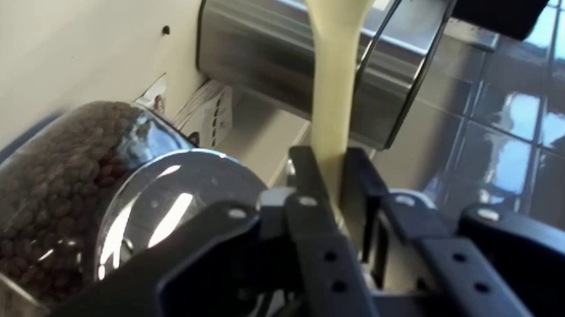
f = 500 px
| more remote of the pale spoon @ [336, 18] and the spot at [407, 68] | the spot at [407, 68] |
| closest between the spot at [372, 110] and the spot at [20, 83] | the spot at [20, 83] |
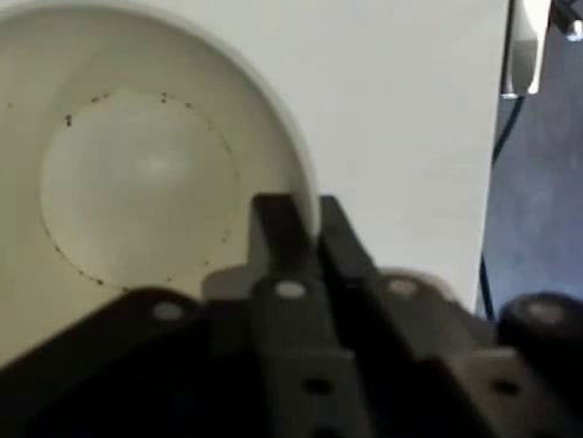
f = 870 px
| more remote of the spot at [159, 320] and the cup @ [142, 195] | the cup @ [142, 195] |
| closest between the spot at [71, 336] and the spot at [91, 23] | the spot at [71, 336] |
